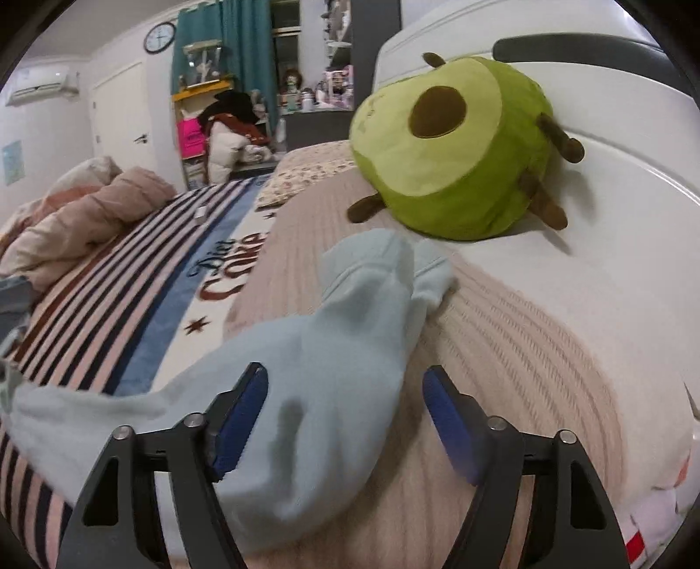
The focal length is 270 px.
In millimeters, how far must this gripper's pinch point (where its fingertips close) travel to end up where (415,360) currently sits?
43

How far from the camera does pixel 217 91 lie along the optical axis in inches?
72.29

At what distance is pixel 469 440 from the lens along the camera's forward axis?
65 millimetres

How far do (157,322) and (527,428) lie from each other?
1.471 ft

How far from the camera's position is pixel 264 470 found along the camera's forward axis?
3.96 inches

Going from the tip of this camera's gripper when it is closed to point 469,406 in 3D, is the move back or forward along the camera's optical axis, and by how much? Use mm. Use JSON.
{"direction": "back", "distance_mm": 50}

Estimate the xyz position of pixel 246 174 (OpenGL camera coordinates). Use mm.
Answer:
(-644, 827, -1595)

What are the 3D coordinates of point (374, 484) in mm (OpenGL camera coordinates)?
(14, -81, -96)

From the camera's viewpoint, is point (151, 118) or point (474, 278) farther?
point (151, 118)

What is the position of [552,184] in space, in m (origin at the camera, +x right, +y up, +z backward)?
(0.263, 0.141, -0.238)

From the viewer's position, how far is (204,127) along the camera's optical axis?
1.555 m

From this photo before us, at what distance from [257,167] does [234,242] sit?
52.41 inches

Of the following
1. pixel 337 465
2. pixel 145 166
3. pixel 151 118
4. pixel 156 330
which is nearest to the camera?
pixel 337 465

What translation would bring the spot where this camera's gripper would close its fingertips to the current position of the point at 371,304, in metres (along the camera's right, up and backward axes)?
(0.014, 0.033, -0.008)

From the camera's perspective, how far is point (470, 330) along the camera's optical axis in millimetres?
153

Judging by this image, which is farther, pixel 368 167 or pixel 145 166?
pixel 145 166

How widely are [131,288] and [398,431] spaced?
0.565 meters

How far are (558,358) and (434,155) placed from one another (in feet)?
0.818

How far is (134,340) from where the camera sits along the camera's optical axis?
314 mm

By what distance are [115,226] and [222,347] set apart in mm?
899

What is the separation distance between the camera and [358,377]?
0.386ft

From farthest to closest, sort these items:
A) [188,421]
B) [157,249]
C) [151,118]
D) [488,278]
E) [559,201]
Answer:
[151,118]
[157,249]
[559,201]
[488,278]
[188,421]

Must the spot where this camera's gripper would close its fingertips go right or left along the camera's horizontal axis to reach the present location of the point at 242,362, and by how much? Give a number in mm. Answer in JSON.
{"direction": "left", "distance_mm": 69}

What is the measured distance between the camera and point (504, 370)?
120 mm

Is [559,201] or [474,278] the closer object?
[474,278]

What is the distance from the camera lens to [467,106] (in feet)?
0.748

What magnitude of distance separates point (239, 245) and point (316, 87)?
2.502 meters
